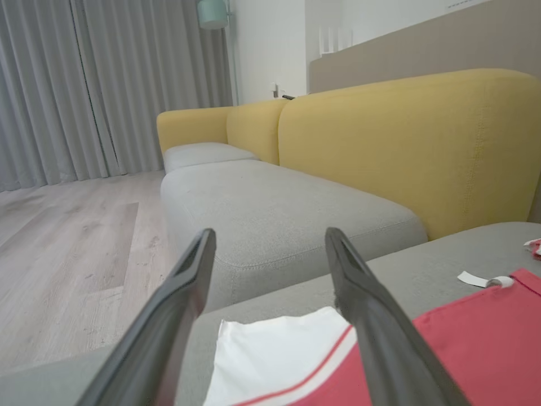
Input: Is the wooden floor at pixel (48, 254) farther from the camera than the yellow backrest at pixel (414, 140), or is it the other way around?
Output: the wooden floor
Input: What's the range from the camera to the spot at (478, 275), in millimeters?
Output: 359mm
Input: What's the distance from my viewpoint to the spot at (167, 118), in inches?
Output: 102.7in
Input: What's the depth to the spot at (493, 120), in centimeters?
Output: 60.5cm
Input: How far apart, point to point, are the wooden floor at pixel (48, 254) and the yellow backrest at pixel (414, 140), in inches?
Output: 66.0in
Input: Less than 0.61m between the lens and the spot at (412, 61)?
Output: nope
